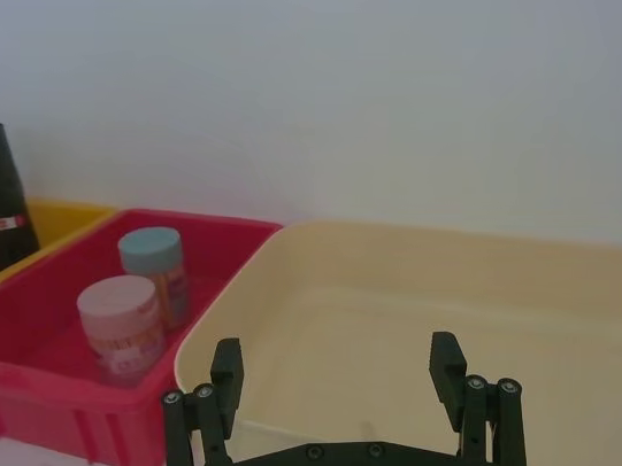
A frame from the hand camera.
Query: Roughly how much farther back than pixel (586, 100) is the cream tub at (336, 351)? Report lengths in mm. A rough figure will do. Format: JSON
Result: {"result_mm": 53}
Query: Is pixel (5, 84) further back in the scene than pixel (253, 335)? Format: JSON
Result: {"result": true}
Query: What is the true 3D distance from pixel (529, 411) to the cream tub at (336, 351)? Report lengths in mm. A rough figure will do. Format: JSON
Result: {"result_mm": 142}
Query: Tell me the distance from the viewpoint to pixel (529, 411). Report lengths in mm. A rough figure will do. Format: JSON
Result: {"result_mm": 297}
